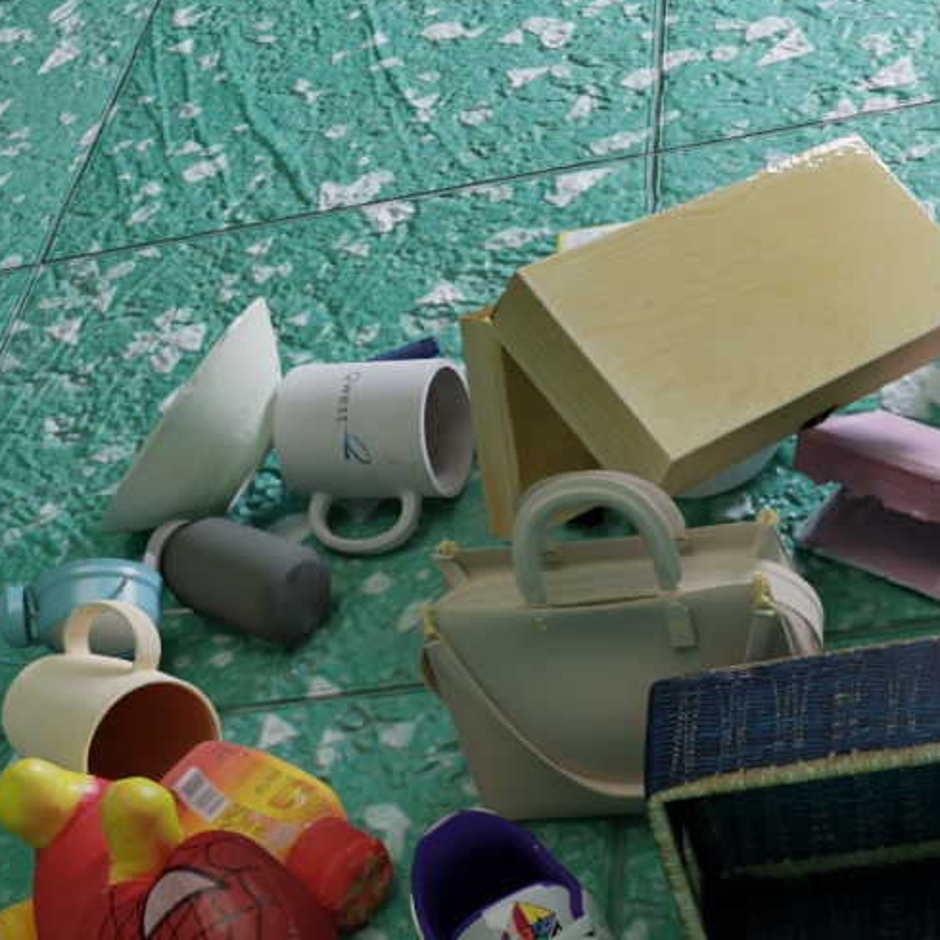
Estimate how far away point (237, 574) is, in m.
1.003
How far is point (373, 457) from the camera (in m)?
1.030
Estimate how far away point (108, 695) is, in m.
0.911
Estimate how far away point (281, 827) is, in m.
0.871
